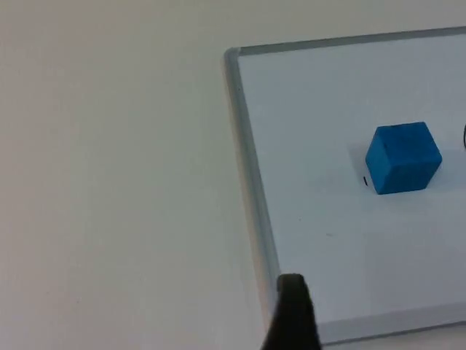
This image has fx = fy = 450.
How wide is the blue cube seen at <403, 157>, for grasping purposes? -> 74 millimeters
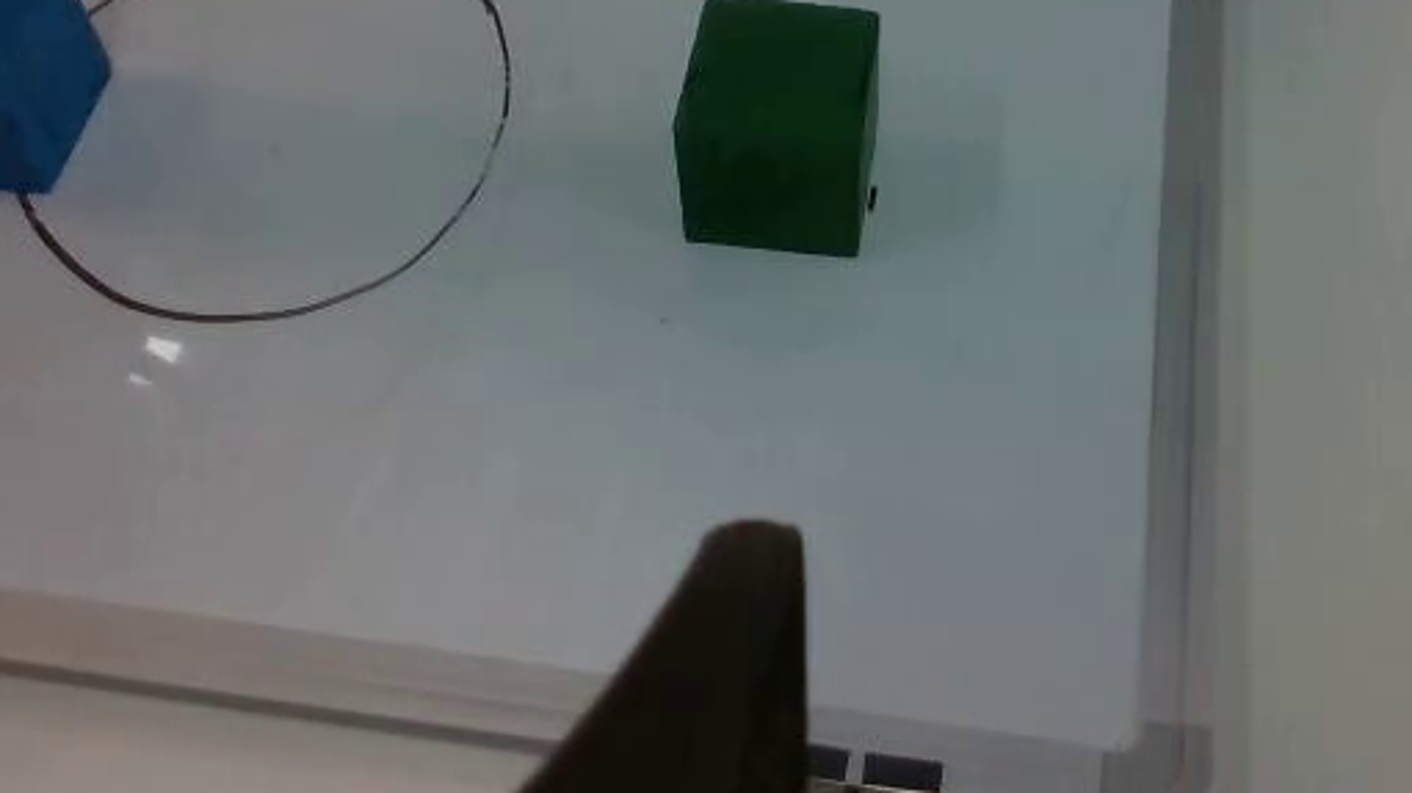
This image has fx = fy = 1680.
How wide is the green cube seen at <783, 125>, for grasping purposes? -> 51 millimeters
